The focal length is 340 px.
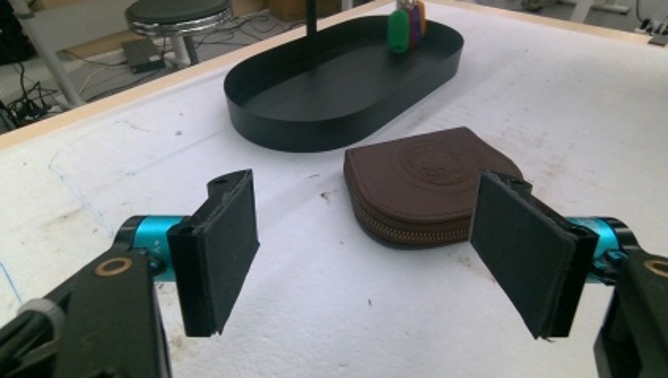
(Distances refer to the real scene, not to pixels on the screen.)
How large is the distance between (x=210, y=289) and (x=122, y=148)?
0.27m

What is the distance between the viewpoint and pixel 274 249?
0.21 meters

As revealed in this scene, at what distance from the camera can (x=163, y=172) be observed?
0.863ft

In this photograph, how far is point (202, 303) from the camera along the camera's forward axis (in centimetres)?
7.5

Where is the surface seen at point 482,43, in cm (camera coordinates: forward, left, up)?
(45.6, -20.2, 19.4)

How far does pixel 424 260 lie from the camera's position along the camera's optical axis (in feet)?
0.66

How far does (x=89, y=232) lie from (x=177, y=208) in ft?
0.18

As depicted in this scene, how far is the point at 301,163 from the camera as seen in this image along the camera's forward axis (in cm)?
26.9

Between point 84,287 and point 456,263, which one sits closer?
point 84,287

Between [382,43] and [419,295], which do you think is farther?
[382,43]

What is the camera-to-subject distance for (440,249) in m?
0.21

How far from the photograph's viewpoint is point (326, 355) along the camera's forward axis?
6.32 inches

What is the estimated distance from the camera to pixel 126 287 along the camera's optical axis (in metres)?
0.06

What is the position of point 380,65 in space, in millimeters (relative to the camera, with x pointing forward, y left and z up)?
(400, -56, 144)

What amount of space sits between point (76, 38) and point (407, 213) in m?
1.84

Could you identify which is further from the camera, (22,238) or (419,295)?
(22,238)

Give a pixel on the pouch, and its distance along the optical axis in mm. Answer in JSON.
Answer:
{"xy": [429, 181], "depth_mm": 209}

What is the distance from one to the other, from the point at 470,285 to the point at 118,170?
0.26m
